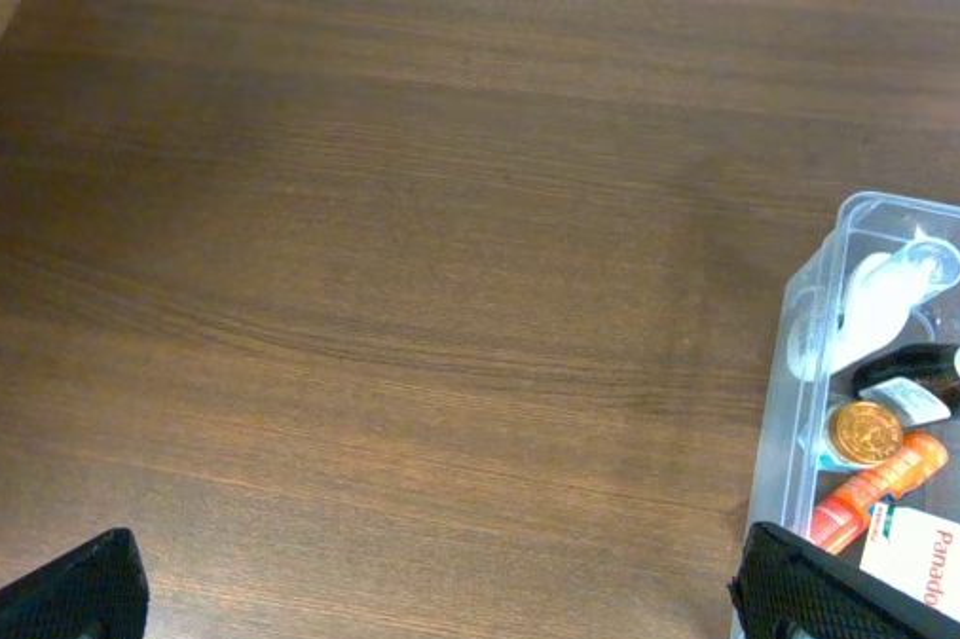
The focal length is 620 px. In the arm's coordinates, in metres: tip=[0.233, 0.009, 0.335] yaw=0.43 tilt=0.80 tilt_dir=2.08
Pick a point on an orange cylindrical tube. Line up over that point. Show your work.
Orange cylindrical tube: at (904, 473)
Where the gripper would land: (481, 562)
Error right in the image ≈ 0.270 m
Error up in the image ≈ 0.056 m
Image right, in the arm's axes = (cos(yaw), sin(yaw)) = (cos(0.43), sin(0.43)) = (0.909, 0.417)
Image up, in the arm's axes = (-sin(yaw), cos(yaw)) = (-0.417, 0.909)
Move = error right × image right + error up × image up = 0.270 × (0.909, 0.417) + 0.056 × (-0.417, 0.909) = (0.222, 0.163) m
Target = tip + move = (0.233, 0.009) + (0.222, 0.163) = (0.455, 0.172) m
Length of the move = √(0.222² + 0.163²) = 0.275 m
Already lined up (within 0.02 m)? 0.275 ≥ 0.02, so no
